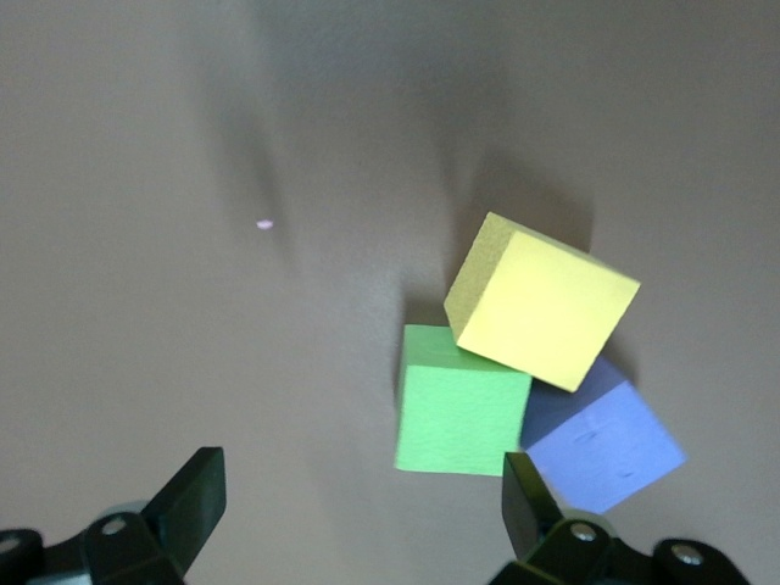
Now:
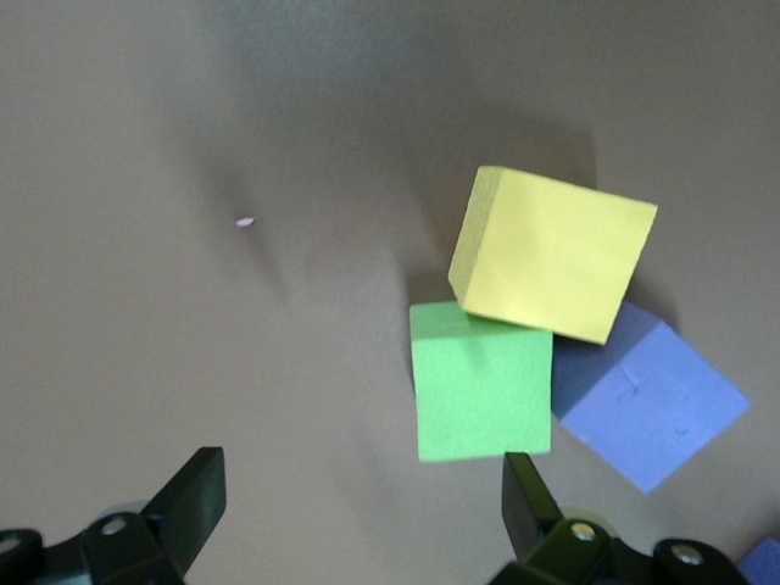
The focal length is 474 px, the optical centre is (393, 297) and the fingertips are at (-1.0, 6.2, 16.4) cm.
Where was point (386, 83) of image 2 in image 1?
[420, 121]
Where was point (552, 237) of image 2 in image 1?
[547, 296]
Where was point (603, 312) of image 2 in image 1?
[579, 367]
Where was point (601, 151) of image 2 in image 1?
[599, 216]
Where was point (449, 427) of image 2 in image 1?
[426, 443]
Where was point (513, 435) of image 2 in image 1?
[481, 459]
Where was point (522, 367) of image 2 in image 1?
[500, 402]
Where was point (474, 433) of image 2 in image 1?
[447, 452]
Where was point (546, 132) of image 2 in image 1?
[555, 190]
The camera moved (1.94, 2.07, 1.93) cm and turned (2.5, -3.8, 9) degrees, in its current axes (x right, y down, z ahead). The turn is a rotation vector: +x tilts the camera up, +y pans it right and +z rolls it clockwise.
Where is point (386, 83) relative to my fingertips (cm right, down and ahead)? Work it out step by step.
Same point in image 1: (420, 121)
Lens distortion: small
Without the rotation = (420, 121) rotated by (-2.5, 3.8, -9) degrees = (425, 139)
Shift in y = 139 - 83 = 56 px
Pixels from centre = 139 - 297 = -158 px
Depth = (focal length * move down - pixels from centre * move ahead) / shift = (474 * 2.07 - (-158) * 1.93) / 56 = (981.18 - (-304.94)) / 56 = 1286.12 / 56 = 23.0 cm
Right of the camera = (x - centre x) * depth / focal length = (386 - 393) * 23.0 / 474 = -0.3 cm
Down from the camera = (y - centre y) * depth / focal length = (83 - 297) * 23.0 / 474 = -10.4 cm
From the fingertips = (right, down, depth) - fingertips = (-0.3, -10.4, 23.0) - (-1.0, 6.2, 16.4) = (0.7, -16.6, 6.6) cm
If I closed now, would that point be between the fingertips? no
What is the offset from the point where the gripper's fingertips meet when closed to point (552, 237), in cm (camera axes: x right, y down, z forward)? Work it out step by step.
Same point in image 1: (547, 296)
Lens distortion: small
Without the rotation = (547, 296) rotated by (-2.5, 3.8, -9) degrees = (582, 290)
Shift in y = 290 - 237 = 53 px
Pixels from centre = 290 - 297 = -7 px
Depth = (focal length * move down - pixels from centre * move ahead) / shift = (474 * 2.07 - (-7) * 1.93) / 53 = (981.18 - (-13.51)) / 53 = 994.69 / 53 = 18.8 cm
Right of the camera = (x - centre x) * depth / focal length = (552 - 393) * 18.8 / 474 = 6.3 cm
Down from the camera = (y - centre y) * depth / focal length = (237 - 297) * 18.8 / 474 = -2.4 cm
From the fingertips = (right, down, depth) - fingertips = (6.3, -2.4, 18.8) - (-1.0, 6.2, 16.4) = (7.3, -8.6, 2.4) cm
If I closed now, would that point be between the fingertips? no
